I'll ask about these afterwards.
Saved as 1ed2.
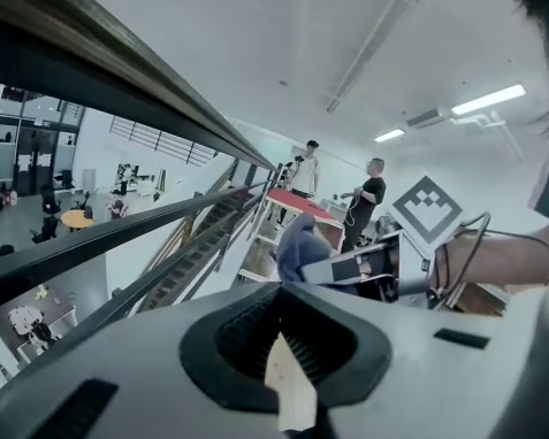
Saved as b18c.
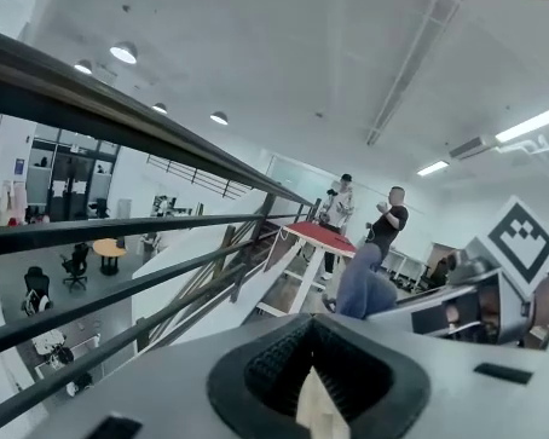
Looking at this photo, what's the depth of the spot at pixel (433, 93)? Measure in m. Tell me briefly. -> I'd estimate 2.07 metres.
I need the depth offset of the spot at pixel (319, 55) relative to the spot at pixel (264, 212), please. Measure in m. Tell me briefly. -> 1.41 metres more distance.
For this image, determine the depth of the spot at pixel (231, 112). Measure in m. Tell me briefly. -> Depth: 5.68 metres.
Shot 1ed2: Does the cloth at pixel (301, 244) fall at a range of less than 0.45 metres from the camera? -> yep
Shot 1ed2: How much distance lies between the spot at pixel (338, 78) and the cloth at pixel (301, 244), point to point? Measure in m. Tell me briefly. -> Approximately 4.65 metres.
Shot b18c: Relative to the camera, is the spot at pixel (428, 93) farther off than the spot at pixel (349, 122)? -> nope
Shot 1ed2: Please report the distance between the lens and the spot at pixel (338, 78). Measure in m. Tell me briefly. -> Roughly 3.13 metres from the viewpoint.
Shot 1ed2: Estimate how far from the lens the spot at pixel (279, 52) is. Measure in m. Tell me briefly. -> Around 2.78 metres.
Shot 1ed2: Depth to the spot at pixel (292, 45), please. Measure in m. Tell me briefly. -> It's about 2.50 metres away.
